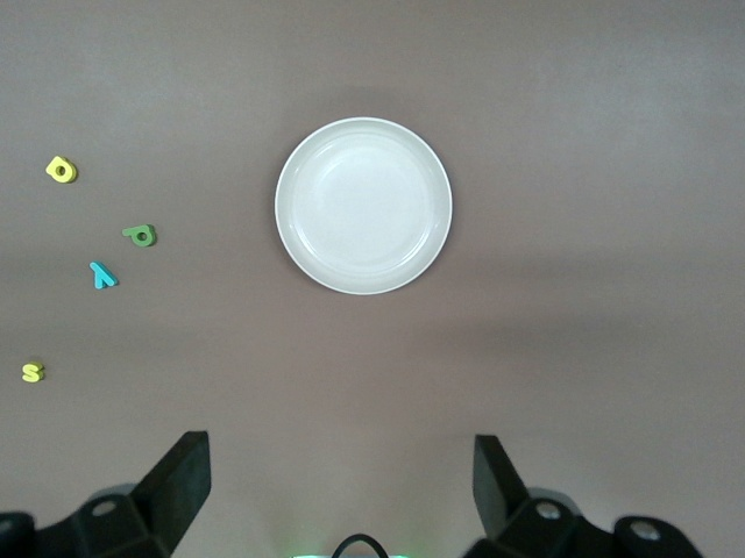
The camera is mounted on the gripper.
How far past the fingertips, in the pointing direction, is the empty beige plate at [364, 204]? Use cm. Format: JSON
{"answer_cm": 37.4}
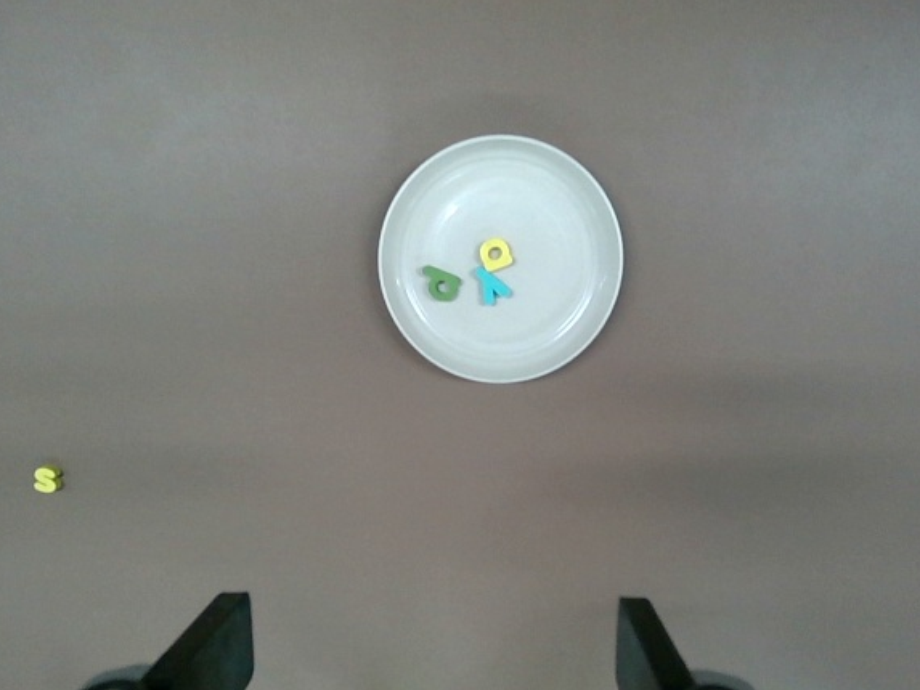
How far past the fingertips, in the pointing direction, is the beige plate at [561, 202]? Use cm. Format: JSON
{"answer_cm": 36.5}
